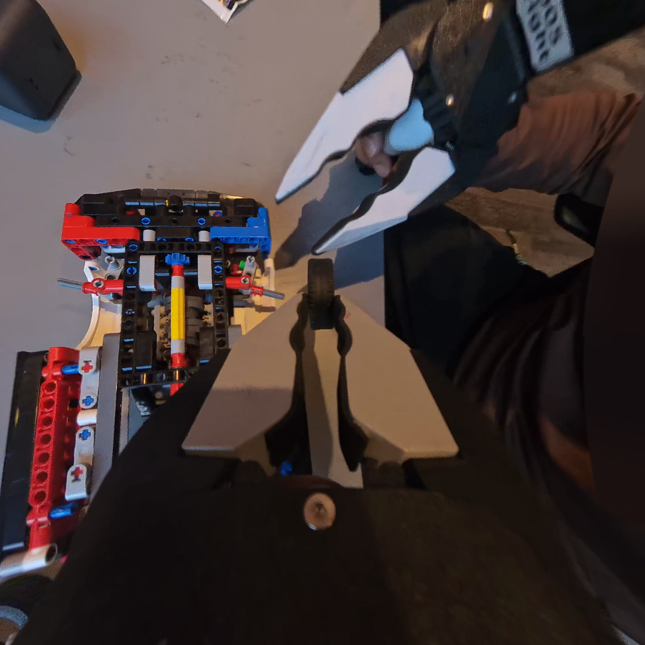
The camera sees point (x=91, y=337) at a depth of seven inches.
The camera is separated from the black tyre at (x=320, y=293) by six inches.
The real-world distance between the black tyre at (x=320, y=293) and point (x=456, y=401) is approximately three inches.
Measured from the camera, point (x=564, y=174) is twelve inches away.
Of point (x=325, y=297) and point (x=196, y=154), the more remote from the camera is point (x=196, y=154).
Of point (x=537, y=310) and point (x=456, y=401), the one farther from the camera is point (x=537, y=310).
Seen from the camera, point (x=596, y=556) lies at a depth of nine inches.
The vector from point (x=564, y=174) to point (x=537, y=310) has a length of six inches.
